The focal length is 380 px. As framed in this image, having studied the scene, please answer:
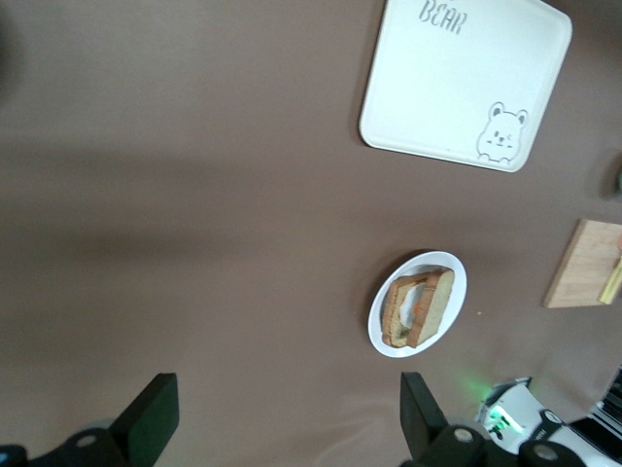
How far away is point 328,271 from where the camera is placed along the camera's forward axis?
616 millimetres

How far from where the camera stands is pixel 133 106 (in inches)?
16.21

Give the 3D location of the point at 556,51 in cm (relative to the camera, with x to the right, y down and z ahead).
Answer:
(42.0, -32.4, 64.7)

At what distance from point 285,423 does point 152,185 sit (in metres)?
0.503

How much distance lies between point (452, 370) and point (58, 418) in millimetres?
779

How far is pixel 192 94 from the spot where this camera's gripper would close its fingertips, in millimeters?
376

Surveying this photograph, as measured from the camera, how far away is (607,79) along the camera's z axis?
749 millimetres

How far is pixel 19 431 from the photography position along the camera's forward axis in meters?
0.487

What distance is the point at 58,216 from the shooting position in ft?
1.373

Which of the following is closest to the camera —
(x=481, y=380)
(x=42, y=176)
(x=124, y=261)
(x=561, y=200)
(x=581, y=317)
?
(x=42, y=176)

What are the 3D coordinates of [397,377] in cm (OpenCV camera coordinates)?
(18.0, 30.0, 80.5)

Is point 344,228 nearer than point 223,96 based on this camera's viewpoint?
No

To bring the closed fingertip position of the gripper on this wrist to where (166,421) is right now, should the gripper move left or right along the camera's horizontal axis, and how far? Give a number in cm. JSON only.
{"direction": "left", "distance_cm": 4.5}

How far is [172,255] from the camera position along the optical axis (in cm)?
49.2

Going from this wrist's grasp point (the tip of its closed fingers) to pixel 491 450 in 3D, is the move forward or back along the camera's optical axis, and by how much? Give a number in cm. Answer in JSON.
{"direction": "back", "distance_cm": 6.5}

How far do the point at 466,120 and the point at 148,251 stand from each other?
1.736 feet

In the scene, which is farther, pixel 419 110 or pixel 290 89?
pixel 419 110

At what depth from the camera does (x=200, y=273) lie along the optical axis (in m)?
0.519

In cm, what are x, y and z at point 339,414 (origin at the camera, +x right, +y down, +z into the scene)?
(5.2, 36.0, 76.3)

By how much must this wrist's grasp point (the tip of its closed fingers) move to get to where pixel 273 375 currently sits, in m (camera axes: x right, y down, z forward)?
(-0.060, 0.173, 0.480)

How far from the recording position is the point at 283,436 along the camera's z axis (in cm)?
71.3

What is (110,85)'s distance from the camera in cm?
39.6

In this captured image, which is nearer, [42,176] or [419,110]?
[42,176]

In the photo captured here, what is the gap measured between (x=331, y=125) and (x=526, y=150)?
419mm

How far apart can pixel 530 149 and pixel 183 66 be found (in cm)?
62.8

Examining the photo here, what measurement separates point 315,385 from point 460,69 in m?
0.593

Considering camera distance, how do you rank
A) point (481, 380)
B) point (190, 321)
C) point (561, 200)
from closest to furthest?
1. point (190, 321)
2. point (561, 200)
3. point (481, 380)
